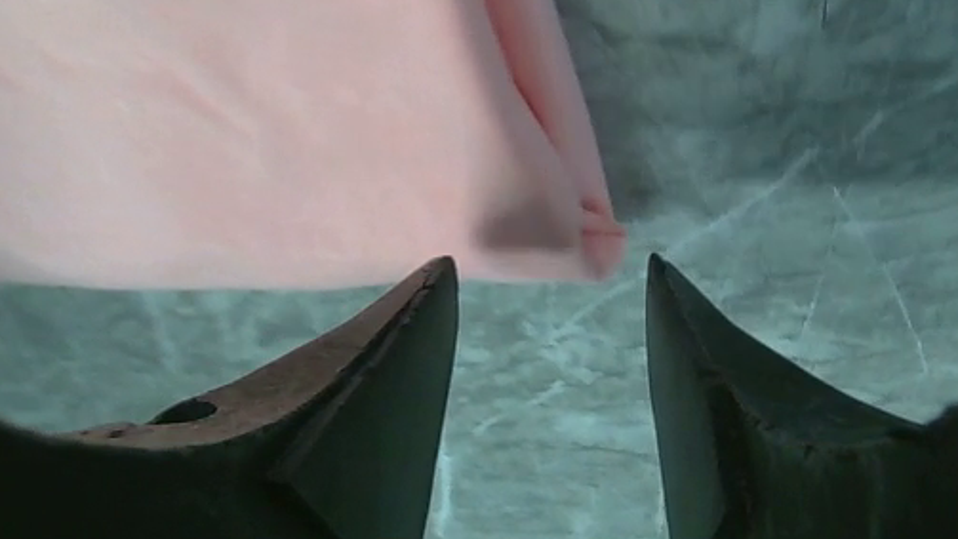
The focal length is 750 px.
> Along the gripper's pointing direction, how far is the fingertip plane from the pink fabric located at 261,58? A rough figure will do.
3 centimeters
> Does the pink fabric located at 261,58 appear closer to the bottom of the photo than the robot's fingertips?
no
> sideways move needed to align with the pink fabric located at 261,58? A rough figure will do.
6 centimeters left
